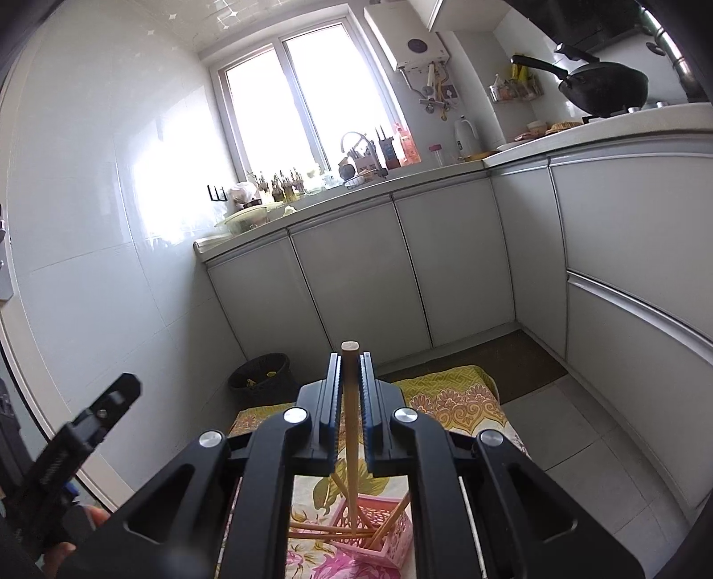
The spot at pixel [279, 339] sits 43.9 inches from the camera.
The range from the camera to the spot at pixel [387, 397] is 3.6 inches.
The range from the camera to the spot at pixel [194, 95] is 44.1 inches.
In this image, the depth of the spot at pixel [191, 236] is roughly 38.8 inches.
